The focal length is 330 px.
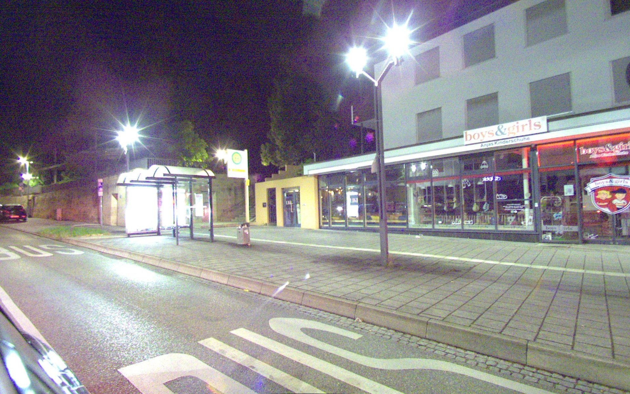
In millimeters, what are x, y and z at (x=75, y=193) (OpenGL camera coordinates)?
(-19852, 162, -27719)

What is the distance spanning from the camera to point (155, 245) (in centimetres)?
1133

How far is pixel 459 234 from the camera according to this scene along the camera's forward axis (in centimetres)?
1177

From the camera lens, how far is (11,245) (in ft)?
40.9

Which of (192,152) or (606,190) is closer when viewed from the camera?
(606,190)

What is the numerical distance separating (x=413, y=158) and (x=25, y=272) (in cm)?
1189

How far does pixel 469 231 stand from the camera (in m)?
11.5

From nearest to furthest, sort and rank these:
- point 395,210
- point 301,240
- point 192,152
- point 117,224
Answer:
1. point 301,240
2. point 395,210
3. point 117,224
4. point 192,152

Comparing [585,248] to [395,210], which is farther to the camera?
[395,210]

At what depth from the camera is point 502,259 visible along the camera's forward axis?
24.8 feet

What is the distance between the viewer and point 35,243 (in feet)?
43.4

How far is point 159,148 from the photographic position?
104 ft

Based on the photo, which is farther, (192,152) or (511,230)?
(192,152)

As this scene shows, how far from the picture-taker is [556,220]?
10369 millimetres

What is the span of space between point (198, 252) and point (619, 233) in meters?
13.6

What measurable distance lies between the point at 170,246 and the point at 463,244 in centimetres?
939

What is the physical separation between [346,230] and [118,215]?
1590cm

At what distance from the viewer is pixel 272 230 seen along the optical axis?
54.6ft

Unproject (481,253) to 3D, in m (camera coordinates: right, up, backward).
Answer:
(4.37, -1.44, -8.35)

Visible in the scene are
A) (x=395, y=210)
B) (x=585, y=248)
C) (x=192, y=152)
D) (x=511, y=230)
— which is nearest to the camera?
(x=585, y=248)

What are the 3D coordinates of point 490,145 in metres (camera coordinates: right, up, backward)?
(5.75, 1.57, -10.47)

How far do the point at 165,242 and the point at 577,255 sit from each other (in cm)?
1251

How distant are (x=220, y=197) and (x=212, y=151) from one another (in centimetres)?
3773
